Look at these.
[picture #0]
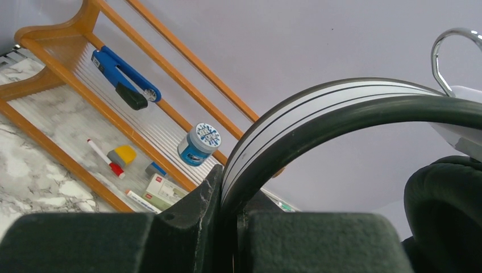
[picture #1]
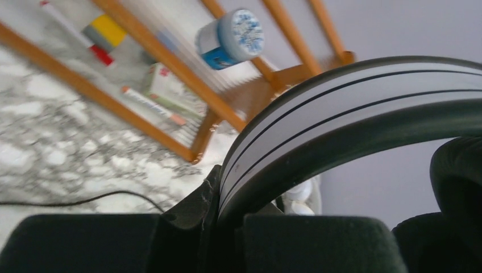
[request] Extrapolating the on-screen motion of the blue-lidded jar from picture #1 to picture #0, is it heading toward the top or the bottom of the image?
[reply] the bottom
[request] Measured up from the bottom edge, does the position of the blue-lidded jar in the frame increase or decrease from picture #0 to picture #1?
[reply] increase
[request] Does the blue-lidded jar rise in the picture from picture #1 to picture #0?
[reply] no
